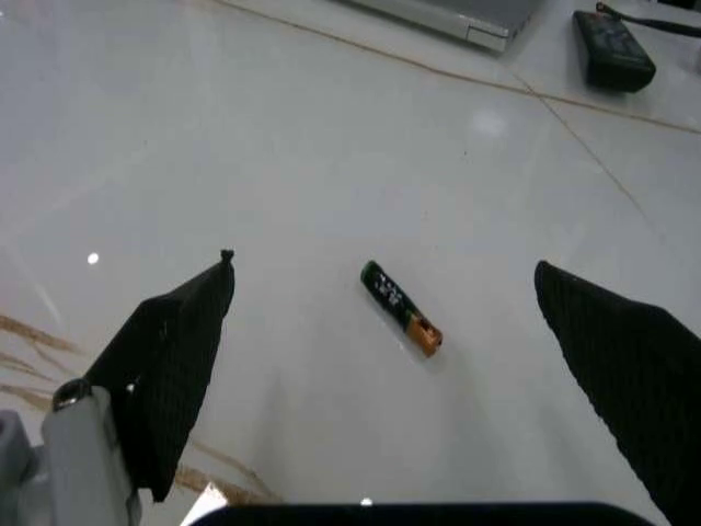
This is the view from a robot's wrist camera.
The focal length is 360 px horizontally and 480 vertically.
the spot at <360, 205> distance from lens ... 20.9 cm
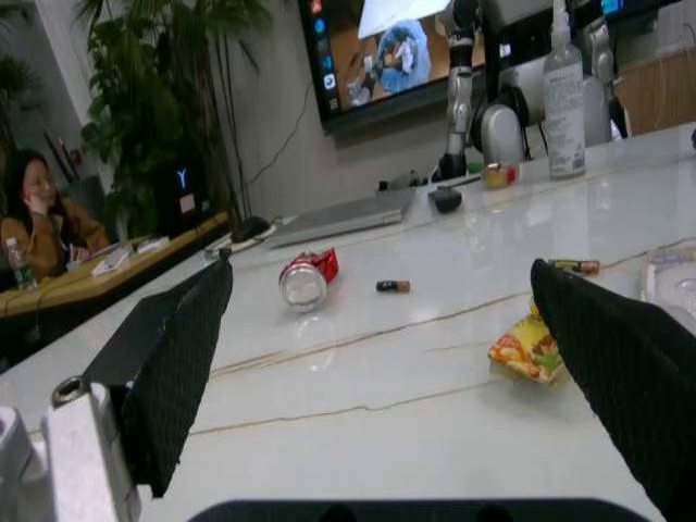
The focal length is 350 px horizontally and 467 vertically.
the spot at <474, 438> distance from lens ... 23.0 cm
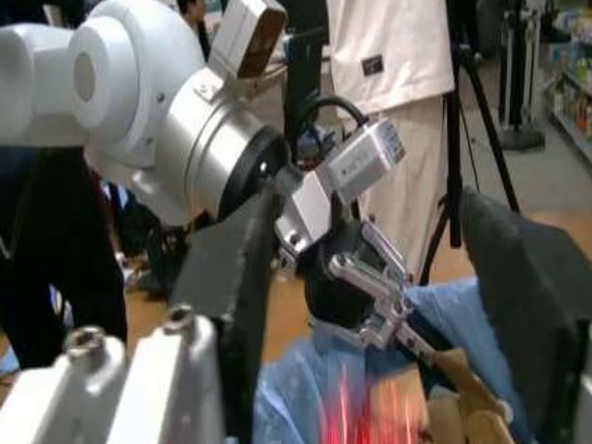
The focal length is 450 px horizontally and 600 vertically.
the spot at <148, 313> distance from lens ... 232.7 cm
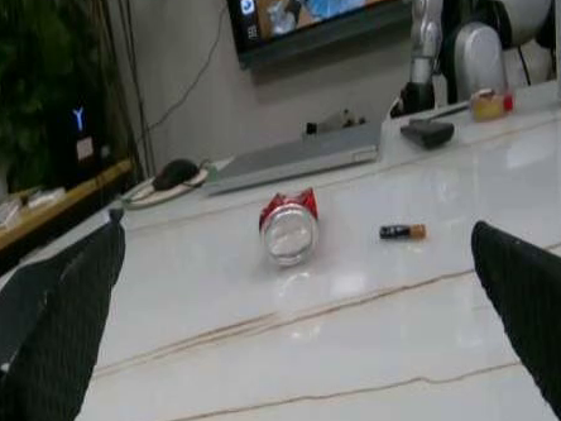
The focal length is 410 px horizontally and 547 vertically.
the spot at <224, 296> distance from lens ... 41.1 cm
